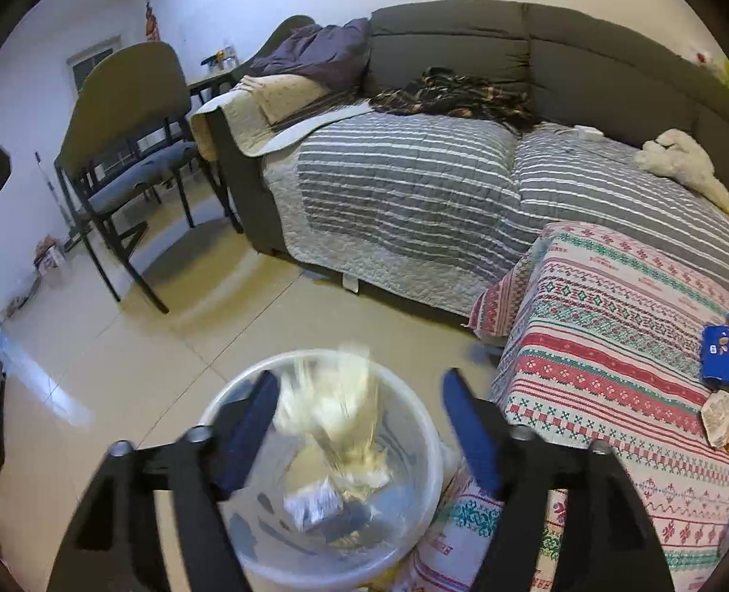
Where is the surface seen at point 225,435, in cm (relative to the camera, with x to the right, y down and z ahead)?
(-3.9, 3.9, 7.0)

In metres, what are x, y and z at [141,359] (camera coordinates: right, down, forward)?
(-0.645, 0.179, 0.659)

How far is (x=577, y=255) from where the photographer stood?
0.264 m

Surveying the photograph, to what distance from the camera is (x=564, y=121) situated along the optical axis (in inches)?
21.88

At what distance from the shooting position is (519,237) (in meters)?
0.368

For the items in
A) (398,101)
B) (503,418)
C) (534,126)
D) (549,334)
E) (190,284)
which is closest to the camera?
(503,418)

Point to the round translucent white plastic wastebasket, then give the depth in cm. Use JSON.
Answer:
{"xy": [414, 439], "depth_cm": 19.3}

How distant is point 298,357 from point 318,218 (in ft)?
1.427

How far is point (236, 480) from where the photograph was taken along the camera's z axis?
63mm

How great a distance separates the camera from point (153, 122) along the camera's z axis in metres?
0.561

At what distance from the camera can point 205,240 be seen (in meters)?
1.085

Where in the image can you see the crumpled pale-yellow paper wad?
(338, 415)

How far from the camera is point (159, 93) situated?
1.732 feet

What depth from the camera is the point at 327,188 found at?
21.32 inches

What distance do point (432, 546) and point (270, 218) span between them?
766mm

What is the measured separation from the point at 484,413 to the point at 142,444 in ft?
2.425

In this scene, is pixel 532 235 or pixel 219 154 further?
pixel 219 154

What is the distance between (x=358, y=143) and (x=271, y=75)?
0.461 meters

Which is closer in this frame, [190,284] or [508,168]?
[508,168]

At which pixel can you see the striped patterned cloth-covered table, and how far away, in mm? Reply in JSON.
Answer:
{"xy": [605, 329], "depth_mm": 194}

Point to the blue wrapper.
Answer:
(727,353)
